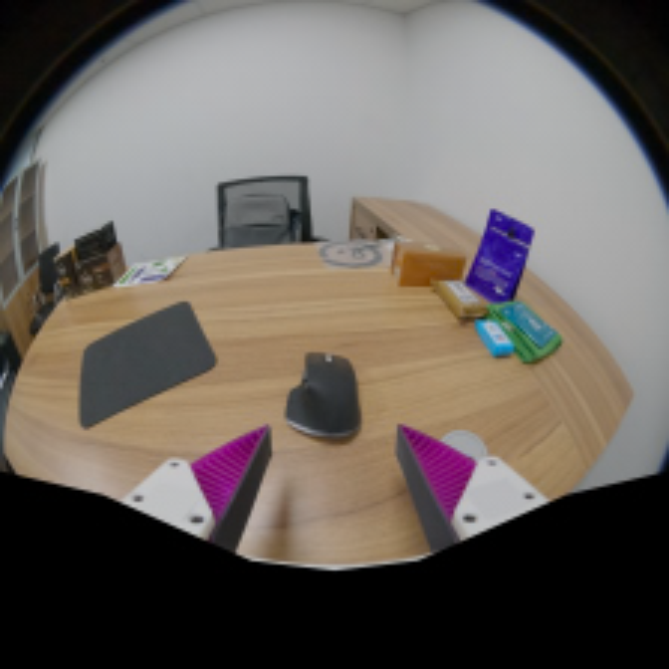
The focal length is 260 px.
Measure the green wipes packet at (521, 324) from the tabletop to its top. 37 mm
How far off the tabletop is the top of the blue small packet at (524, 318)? 37 mm
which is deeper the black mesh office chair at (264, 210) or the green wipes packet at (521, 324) the black mesh office chair
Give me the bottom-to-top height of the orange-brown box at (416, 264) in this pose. 78 mm
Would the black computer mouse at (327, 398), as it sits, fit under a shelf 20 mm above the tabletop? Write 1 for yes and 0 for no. 0
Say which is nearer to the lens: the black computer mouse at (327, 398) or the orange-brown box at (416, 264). the black computer mouse
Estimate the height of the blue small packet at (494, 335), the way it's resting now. 23 mm
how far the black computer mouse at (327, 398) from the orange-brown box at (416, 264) 361 mm
